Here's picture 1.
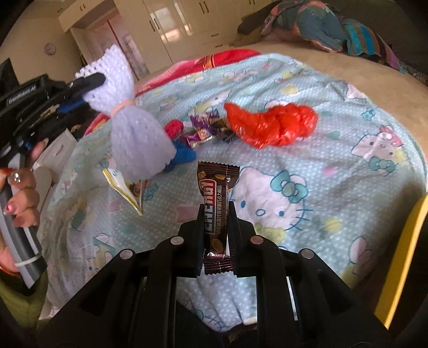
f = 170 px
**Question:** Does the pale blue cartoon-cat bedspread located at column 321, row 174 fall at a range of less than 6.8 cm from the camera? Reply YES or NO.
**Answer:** NO

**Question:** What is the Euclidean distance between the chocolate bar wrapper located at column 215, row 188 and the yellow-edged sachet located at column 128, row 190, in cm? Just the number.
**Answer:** 14.0

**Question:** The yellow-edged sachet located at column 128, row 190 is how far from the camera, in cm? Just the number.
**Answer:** 19.3

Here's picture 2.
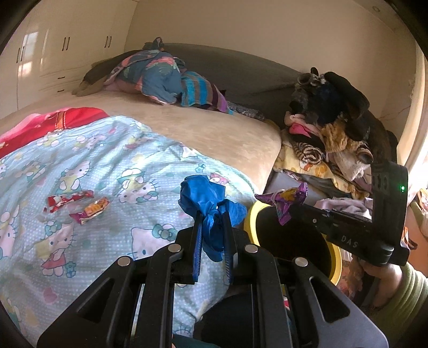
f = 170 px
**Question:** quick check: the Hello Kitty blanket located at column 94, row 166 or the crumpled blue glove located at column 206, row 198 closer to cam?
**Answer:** crumpled blue glove

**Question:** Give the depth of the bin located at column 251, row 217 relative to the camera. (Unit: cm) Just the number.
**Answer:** 29.4

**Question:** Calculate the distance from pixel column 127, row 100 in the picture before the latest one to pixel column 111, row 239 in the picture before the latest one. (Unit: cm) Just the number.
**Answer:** 17.3

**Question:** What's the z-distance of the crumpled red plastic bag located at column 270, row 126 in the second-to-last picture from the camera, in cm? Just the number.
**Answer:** 17.2

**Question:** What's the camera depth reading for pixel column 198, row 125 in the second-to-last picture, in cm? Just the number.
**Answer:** 22.6

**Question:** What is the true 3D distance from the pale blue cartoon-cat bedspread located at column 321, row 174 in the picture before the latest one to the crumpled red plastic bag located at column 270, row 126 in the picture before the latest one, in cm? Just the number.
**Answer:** 8.1

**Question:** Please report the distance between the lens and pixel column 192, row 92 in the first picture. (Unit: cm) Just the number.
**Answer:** 41.7

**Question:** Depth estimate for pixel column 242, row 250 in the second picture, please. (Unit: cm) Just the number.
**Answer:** 7.7

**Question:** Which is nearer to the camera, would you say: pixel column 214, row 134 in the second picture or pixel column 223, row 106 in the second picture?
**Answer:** pixel column 214, row 134 in the second picture

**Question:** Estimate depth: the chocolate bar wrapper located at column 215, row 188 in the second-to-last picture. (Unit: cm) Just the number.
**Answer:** 11.0

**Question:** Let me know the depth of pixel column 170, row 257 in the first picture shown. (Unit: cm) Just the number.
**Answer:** 6.6

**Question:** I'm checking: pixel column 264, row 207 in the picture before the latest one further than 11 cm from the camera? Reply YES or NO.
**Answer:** YES

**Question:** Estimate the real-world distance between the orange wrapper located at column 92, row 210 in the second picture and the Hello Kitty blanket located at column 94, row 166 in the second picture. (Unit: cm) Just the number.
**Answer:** 13.4

